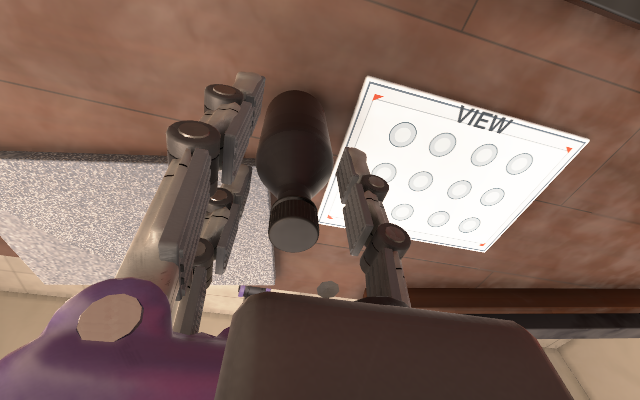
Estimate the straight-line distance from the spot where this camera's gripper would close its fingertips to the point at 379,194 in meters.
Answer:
0.04

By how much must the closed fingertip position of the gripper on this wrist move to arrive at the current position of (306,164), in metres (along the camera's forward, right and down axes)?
(0.006, 0.004, -0.004)

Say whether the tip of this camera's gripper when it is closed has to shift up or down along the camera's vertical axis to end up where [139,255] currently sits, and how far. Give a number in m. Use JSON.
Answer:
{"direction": "down", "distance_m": 0.027}

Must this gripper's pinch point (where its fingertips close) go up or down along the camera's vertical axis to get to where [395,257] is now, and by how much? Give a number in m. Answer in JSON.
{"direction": "down", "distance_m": 0.037}

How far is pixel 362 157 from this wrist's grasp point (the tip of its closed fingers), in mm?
37

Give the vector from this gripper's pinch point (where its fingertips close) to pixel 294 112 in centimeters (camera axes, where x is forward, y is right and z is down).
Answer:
(3.4, -0.5, -4.1)

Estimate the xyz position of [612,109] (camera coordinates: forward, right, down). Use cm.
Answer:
(24.8, 25.4, -7.9)

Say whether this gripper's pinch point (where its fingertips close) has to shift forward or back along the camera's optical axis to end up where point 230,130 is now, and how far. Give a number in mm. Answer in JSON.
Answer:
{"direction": "back", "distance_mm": 61}

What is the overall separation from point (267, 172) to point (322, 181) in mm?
33

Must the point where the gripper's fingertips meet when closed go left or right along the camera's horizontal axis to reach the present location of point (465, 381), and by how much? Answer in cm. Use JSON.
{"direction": "right", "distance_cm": 2.3}

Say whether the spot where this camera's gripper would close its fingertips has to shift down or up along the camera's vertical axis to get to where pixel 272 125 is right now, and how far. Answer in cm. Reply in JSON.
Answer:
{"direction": "up", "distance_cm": 3.1}

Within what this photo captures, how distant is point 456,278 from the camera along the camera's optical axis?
0.40 meters

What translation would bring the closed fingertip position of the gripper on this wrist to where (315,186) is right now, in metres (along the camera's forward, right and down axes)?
(0.009, 0.009, 0.008)

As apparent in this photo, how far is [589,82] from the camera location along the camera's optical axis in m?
0.23

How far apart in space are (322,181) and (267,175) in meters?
0.03

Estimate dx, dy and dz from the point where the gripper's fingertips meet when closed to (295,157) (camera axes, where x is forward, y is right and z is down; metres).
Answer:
(0.006, -0.002, -0.008)

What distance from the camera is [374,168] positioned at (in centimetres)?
27.2

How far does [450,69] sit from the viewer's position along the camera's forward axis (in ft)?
0.73

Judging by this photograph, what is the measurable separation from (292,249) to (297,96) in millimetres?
126

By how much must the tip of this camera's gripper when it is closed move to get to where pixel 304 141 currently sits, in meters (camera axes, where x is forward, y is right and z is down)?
(0.011, 0.003, -0.018)
